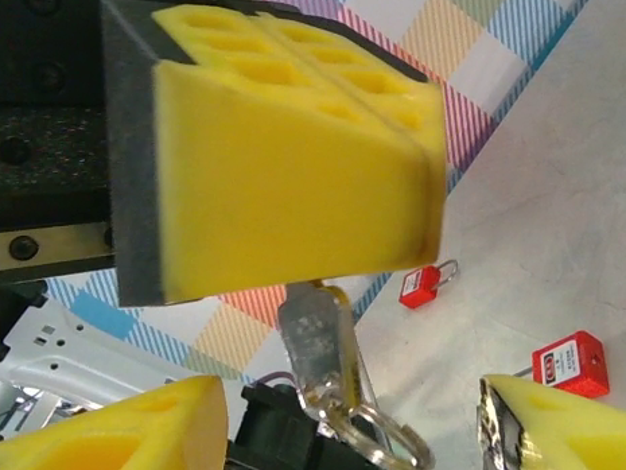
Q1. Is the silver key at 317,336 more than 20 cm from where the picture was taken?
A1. No

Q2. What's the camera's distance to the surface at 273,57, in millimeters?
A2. 82 mm

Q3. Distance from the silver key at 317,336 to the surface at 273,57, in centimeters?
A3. 4.6 cm

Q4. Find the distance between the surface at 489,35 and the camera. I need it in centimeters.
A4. 69.2 cm

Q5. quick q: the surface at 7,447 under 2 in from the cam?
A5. No

